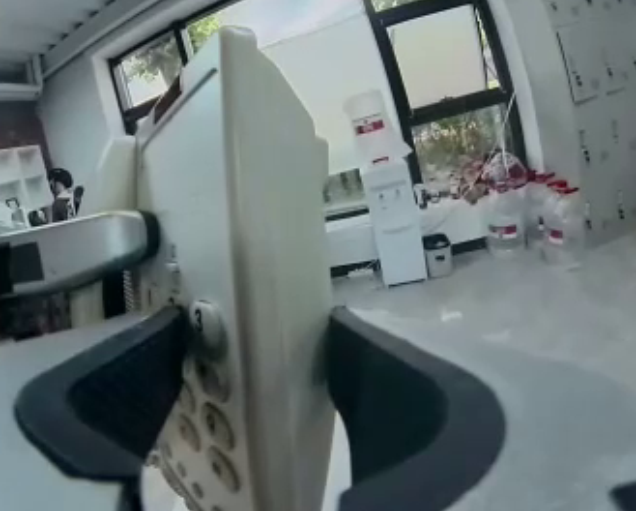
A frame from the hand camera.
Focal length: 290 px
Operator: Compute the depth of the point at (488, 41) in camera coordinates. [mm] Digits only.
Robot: 1889
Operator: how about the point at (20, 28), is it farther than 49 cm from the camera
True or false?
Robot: true
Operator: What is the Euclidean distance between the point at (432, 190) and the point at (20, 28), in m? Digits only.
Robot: 3.991
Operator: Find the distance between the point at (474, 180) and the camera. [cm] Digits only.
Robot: 222.7
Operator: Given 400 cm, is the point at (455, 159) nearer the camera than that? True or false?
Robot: true
